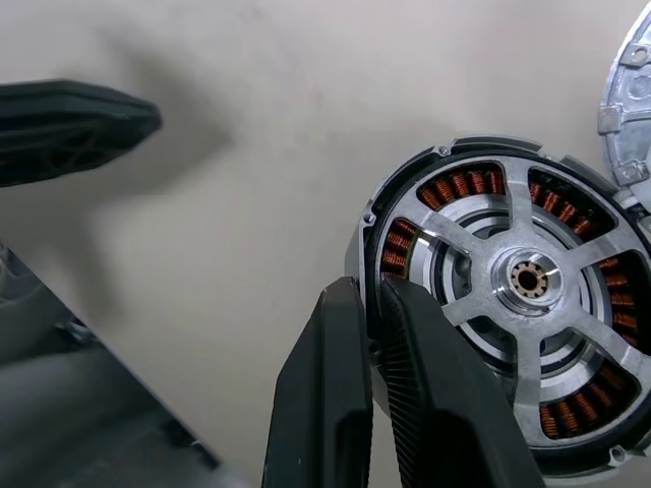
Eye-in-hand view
Out of the motor housing at (464, 188) and point (102, 130), closest to the camera is the motor housing at (464, 188).
From the lens, the spoked rotor at (528, 280) is about 9.4 cm away.
From where the picture was taken, point (525, 260) is about 9.3 cm away.
Along the camera's viewing axis, point (71, 153) is 13.8 cm out.
The distance of point (102, 130) from the spoked rotor at (528, 280) is about 14.1 cm.
The estimated distance from the motor housing at (464, 188) to point (525, 260) is 2.5 cm.
